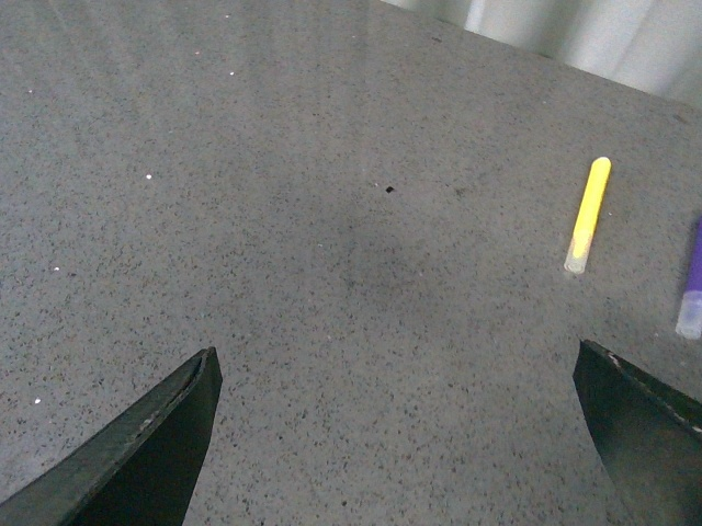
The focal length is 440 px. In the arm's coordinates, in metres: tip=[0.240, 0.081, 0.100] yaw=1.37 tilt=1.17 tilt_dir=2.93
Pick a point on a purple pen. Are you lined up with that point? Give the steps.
Purple pen: at (688, 328)
Spot straight below the gripper: (348, 505)
Offset right in the picture ≈ 0.250 m
Offset up in the picture ≈ 0.118 m
Picture right, in the arm's axes = (cos(yaw), sin(yaw)) = (cos(1.37), sin(1.37)) = (0.199, 0.980)
Picture up, in the arm's axes = (-sin(yaw), cos(yaw)) = (-0.980, 0.199)
Move = offset right · picture right + offset up · picture up = 0.250 · (0.199, 0.980) + 0.118 · (-0.980, 0.199) = (-0.066, 0.268) m
Goal = tip + move = (0.240, 0.081) + (-0.066, 0.268) = (0.174, 0.349) m
Length of the move = √((-0.066)² + 0.268²) = 0.276 m
Lined up (within 0.02 m)? 0.276 ≥ 0.02, so no
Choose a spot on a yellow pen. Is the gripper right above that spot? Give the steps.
Yellow pen: at (586, 224)
Spot straight below the gripper: (348, 505)
Offset right in the picture ≈ 0.198 m
Offset up in the picture ≈ 0.212 m
Picture right, in the arm's axes = (cos(yaw), sin(yaw)) = (cos(1.37), sin(1.37)) = (0.199, 0.980)
Picture up, in the arm's axes = (-sin(yaw), cos(yaw)) = (-0.980, 0.199)
Move = offset right · picture right + offset up · picture up = 0.198 · (0.199, 0.980) + 0.212 · (-0.980, 0.199) = (-0.168, 0.236) m
Goal = tip + move = (0.240, 0.081) + (-0.168, 0.236) = (0.072, 0.317) m
Length of the move = √((-0.168)² + 0.236²) = 0.290 m
Lined up (within 0.02 m)? 0.290 ≥ 0.02, so no
